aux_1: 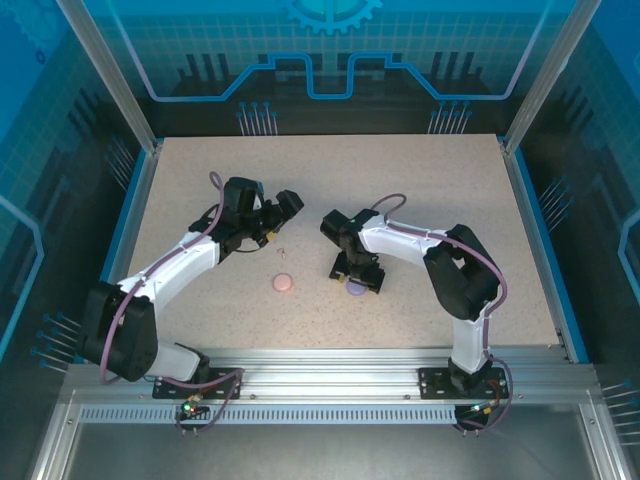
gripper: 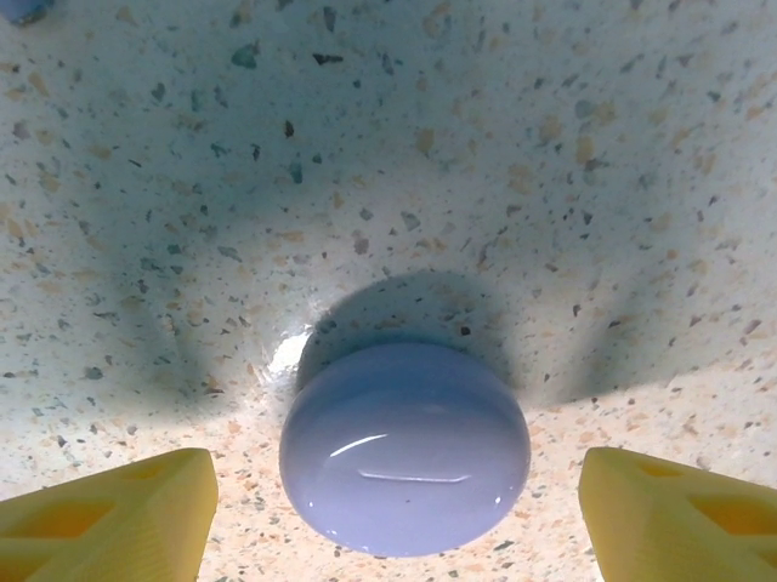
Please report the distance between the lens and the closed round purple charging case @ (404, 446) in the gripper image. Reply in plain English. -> The z-distance from the camera to the closed round purple charging case @ (404, 446) in the gripper image is 8.3cm.
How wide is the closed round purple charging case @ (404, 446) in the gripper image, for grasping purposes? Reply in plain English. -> In reality, the closed round purple charging case @ (404, 446) in the gripper image is 4.8cm wide.
